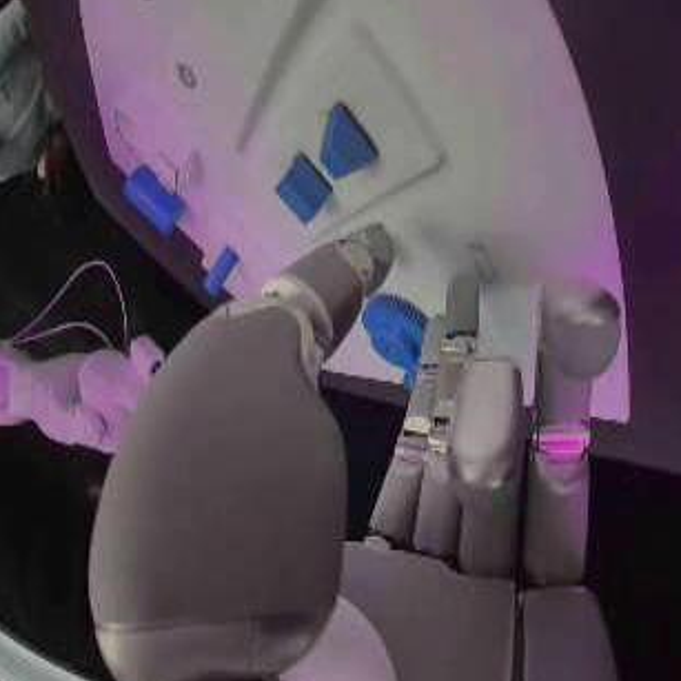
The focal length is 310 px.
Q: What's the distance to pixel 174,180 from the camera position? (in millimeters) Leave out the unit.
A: 210
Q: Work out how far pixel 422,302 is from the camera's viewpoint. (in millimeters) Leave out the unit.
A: 189
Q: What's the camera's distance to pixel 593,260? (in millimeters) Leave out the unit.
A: 95
